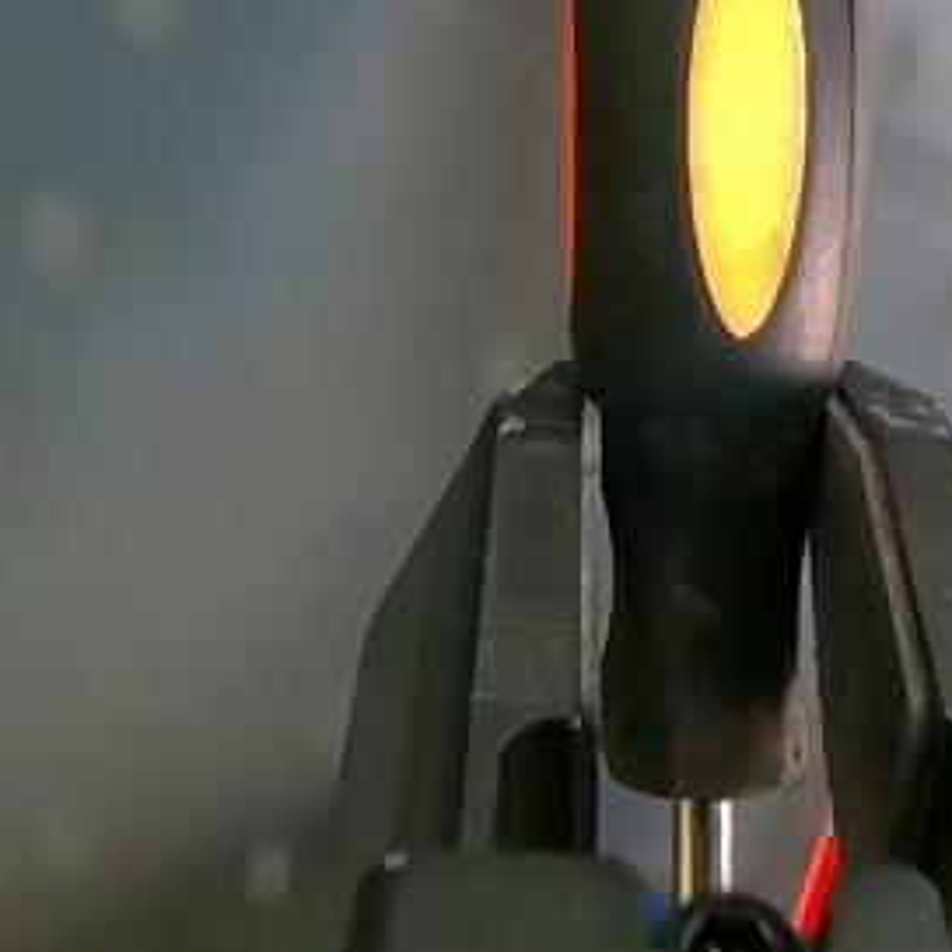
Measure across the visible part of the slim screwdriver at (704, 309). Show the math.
Physical size ≈ 2.2 cm
Edges: (573, 311), (842, 307)
Size in the image = √((842 - 573)² + (311 - 307)²) = 269 px
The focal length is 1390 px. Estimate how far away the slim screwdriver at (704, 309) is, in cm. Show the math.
Distance from the camera = focal length · physical size / size in the image = 1390 · 2.2 / 269 = 11.4 cm
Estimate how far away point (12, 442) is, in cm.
14.3
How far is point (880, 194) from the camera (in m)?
0.16
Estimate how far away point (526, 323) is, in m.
0.15
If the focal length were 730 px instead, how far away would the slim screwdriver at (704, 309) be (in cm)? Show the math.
Distance from the camera = focal length · physical size / size in the image = 730 · 2.2 / 269 = 6.0 cm
